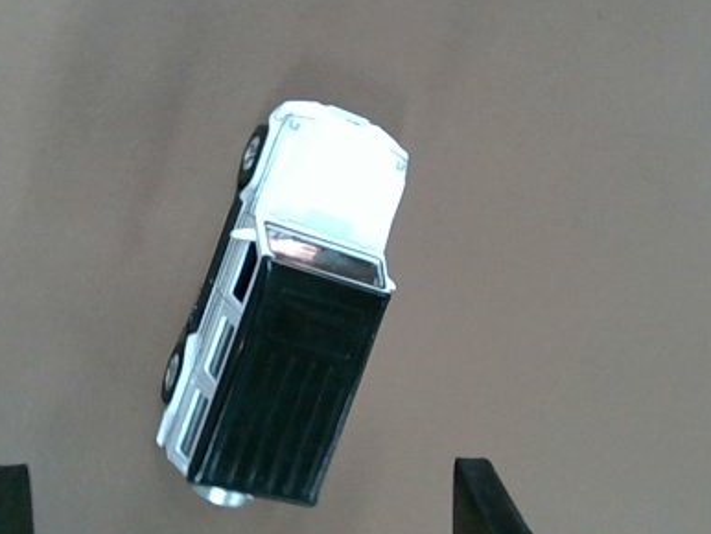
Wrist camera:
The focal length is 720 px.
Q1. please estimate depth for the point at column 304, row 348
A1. Around 22 cm

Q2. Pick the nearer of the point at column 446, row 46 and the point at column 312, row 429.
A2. The point at column 312, row 429

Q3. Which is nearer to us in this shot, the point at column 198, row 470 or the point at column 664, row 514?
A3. The point at column 198, row 470

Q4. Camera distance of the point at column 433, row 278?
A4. Around 28 cm

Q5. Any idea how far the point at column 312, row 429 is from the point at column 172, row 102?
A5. Around 12 cm

